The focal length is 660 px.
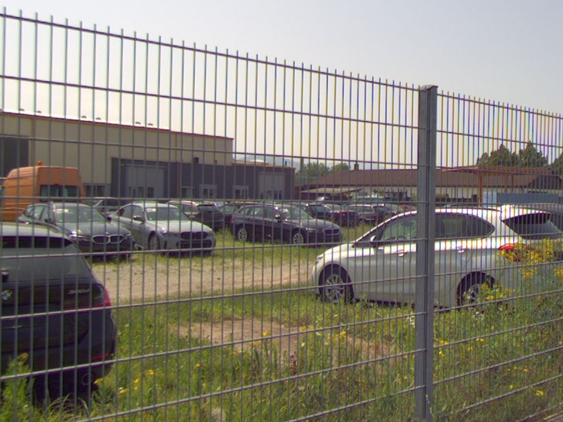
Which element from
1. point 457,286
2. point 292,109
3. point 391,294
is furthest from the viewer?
point 391,294

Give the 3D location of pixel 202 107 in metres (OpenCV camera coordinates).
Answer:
(-0.32, -0.41, 2.75)

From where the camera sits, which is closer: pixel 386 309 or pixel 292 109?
pixel 292 109

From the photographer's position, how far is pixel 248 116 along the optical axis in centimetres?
294

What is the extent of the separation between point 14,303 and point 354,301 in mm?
6314

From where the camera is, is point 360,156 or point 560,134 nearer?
point 360,156

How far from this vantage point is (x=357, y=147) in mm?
3210

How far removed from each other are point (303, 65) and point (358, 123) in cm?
45

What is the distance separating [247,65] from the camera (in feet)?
9.28

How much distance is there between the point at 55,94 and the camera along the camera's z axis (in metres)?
2.45

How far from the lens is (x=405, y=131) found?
3.46 m

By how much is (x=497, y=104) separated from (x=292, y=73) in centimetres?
183

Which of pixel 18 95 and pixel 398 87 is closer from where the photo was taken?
pixel 18 95

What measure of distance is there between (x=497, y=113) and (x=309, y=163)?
1.62 m

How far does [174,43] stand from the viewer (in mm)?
2675

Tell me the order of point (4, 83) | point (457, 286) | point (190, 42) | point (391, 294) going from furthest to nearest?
point (391, 294) → point (457, 286) → point (190, 42) → point (4, 83)

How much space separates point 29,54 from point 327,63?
52.3 inches

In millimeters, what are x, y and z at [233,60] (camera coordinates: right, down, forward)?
(-199, -624, 2844)

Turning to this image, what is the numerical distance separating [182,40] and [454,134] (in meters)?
1.77

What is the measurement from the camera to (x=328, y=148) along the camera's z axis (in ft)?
10.1

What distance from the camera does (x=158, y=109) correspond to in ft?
8.47

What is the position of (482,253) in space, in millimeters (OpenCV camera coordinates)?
(2714, 542, 8675)

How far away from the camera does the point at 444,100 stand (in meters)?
3.81
